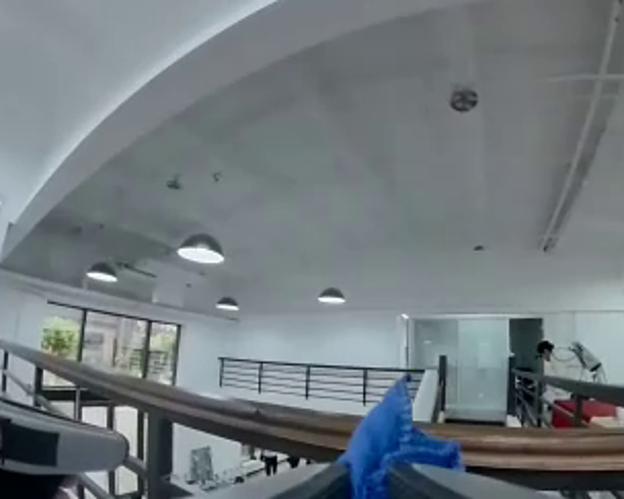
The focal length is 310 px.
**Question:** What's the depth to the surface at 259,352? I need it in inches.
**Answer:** Depth: 330.2 in.

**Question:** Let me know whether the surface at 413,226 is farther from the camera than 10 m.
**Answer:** no

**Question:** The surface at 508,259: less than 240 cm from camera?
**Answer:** no

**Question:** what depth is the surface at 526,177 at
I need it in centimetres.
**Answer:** 364.0 cm.

